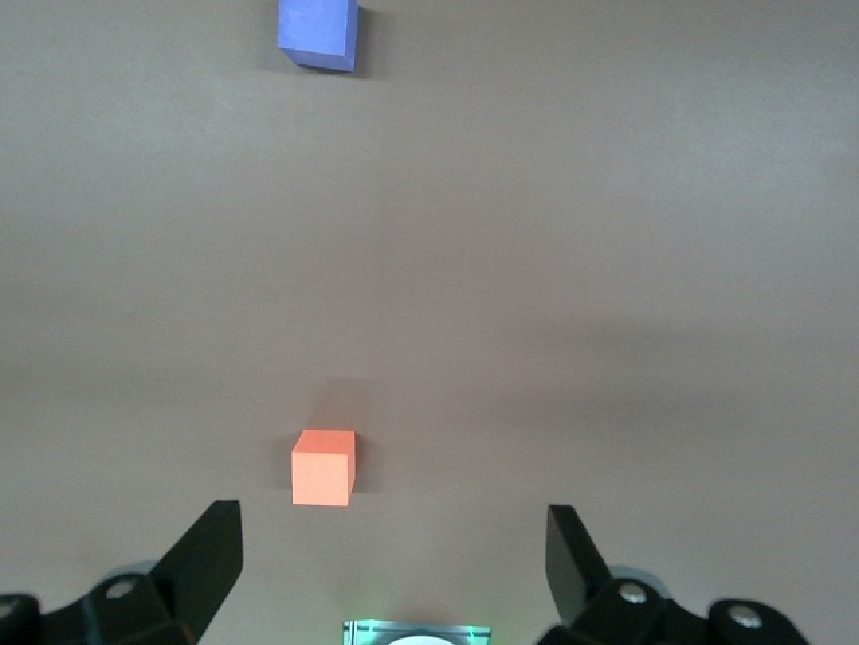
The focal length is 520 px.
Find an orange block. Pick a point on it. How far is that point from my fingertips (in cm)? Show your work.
Where the fingertips would meet: pixel (398, 514), depth ~ 16.4 cm
Orange block: pixel (324, 466), depth ~ 56.5 cm
Ahead = object depth - fingertip depth = 56.5 - 16.4 = 40.1 cm
Right of the fingertips ~ -10.8 cm
Down from the fingertips ~ 9.5 cm
Total distance = sqrt(ahead**2 + right**2 + down**2) = sqrt(40.1**2 + (-10.8)**2 + 9.5**2) = 42.6 cm
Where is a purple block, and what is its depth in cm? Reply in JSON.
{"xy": [317, 28], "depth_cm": 45.8}
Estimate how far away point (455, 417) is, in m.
0.61
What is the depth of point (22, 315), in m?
0.57
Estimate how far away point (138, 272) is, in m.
0.56
